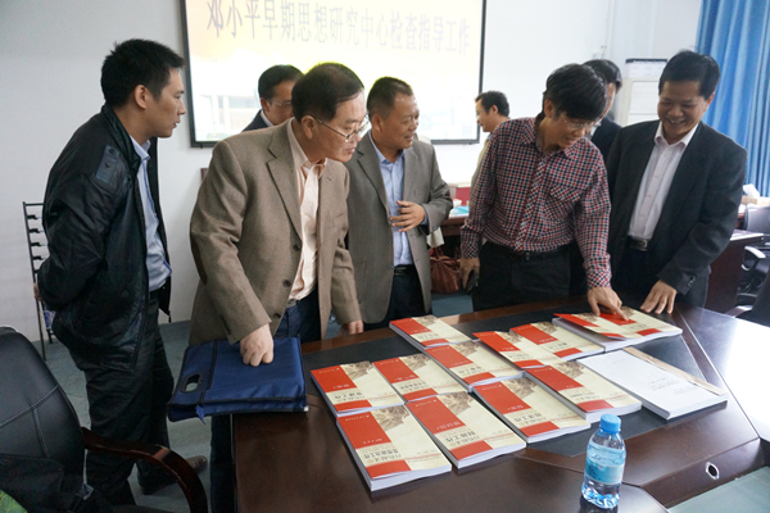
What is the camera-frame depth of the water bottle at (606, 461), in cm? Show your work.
Opposite edges: (612, 414), (598, 507)
Physical size across the view ≈ 16.5 cm
Apparent size = sqrt((612 - 598)^2 + (507 - 414)^2) = 94 px
Focal length ≈ 510 px
Distance = focal length * physical size / apparent size = 510 * 16.5 / 94 = 89.5 cm
